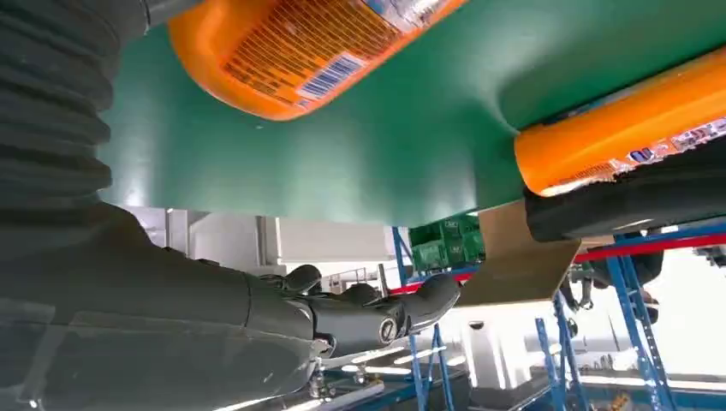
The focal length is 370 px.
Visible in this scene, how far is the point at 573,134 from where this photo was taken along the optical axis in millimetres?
358

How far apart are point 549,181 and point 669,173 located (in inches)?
6.87

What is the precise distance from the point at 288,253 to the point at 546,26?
120.9 cm

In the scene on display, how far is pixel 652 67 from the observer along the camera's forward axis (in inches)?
12.49

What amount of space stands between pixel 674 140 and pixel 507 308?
0.377 m

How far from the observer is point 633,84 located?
339mm

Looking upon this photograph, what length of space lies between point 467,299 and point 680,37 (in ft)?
1.685

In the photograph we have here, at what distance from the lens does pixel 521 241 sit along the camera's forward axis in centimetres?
77.1

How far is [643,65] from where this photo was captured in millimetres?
312

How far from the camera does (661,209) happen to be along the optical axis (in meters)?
0.465

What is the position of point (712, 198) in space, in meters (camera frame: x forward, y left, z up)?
(0.450, -0.430, 0.012)

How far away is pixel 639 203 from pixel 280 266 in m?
1.106

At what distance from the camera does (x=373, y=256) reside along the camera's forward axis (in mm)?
1662

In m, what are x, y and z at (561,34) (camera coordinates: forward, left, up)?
(0.263, -0.142, 0.124)

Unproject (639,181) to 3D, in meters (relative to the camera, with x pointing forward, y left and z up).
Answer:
(0.446, -0.338, 0.033)

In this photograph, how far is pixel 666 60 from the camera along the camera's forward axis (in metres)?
0.308

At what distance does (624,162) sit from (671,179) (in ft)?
0.503

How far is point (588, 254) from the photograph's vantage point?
2.114 meters
